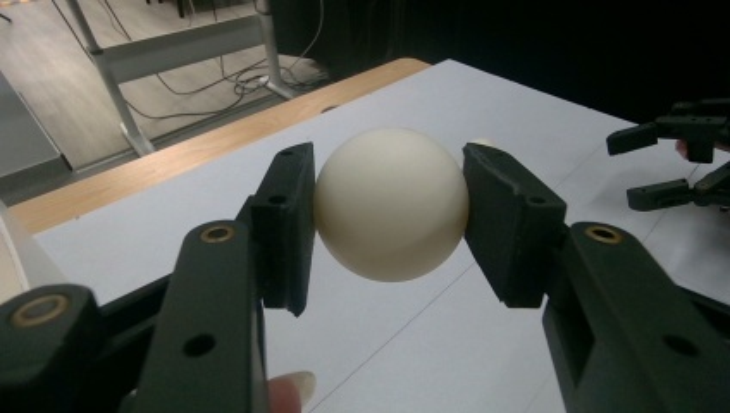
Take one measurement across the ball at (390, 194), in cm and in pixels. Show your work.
Physical size ≈ 4.4 cm
Edges: (390, 129), (390, 281)
Apparent size = 281 − 129 = 152 px
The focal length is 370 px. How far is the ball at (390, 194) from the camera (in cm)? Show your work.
Distance from the camera = focal length × physical size / apparent size = 370 × 4.4 / 152 = 10.7 cm
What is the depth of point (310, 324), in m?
0.277
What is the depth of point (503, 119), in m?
0.511
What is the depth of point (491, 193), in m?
0.095
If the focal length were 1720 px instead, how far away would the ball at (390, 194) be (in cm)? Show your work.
Distance from the camera = focal length × physical size / apparent size = 1720 × 4.4 / 152 = 49.8 cm
